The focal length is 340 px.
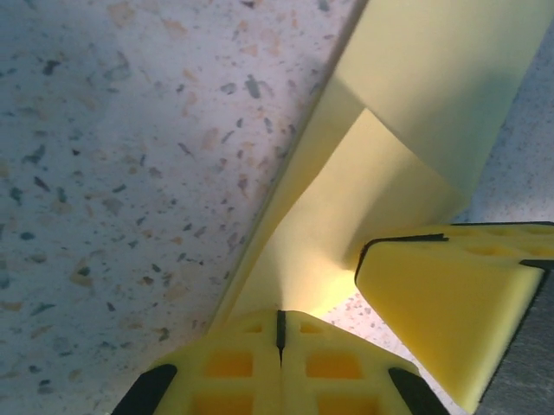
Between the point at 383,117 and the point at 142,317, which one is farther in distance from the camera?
the point at 383,117

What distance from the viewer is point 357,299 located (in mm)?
123

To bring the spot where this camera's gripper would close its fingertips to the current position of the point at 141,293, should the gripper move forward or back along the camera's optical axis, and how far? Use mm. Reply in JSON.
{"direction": "back", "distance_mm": 20}

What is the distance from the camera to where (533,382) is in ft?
0.23

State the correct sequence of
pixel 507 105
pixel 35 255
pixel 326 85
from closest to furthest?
pixel 35 255, pixel 326 85, pixel 507 105

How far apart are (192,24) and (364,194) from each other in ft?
0.21

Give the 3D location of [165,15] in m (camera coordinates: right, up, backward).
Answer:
(-0.020, 0.034, -0.060)

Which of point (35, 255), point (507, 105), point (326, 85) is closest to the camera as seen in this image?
point (35, 255)

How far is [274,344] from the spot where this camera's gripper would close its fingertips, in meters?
0.02

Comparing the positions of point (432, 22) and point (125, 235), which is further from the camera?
point (432, 22)

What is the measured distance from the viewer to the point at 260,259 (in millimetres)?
88

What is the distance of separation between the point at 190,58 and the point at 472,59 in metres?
0.10

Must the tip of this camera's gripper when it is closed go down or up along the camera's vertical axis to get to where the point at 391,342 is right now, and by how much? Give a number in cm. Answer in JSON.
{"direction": "down", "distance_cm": 2.6}

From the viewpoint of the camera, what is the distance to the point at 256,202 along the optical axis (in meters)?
0.08

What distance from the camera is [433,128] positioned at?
0.380 feet

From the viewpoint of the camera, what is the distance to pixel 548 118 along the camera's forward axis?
6.89 inches

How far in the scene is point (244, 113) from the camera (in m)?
0.07

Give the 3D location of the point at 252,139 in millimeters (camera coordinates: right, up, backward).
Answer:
(-6, 15, -78)

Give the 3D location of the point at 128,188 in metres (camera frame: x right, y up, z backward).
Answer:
(-0.029, 0.004, -0.065)

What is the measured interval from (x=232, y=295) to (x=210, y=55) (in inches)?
2.25

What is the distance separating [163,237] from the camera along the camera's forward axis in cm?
7.2

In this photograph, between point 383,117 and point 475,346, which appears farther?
point 383,117

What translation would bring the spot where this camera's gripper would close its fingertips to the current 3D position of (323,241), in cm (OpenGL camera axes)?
(1.2, 2.4, -0.3)

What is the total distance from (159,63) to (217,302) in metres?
0.06

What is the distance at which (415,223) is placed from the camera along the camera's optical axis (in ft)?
0.39

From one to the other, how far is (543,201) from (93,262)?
253 mm
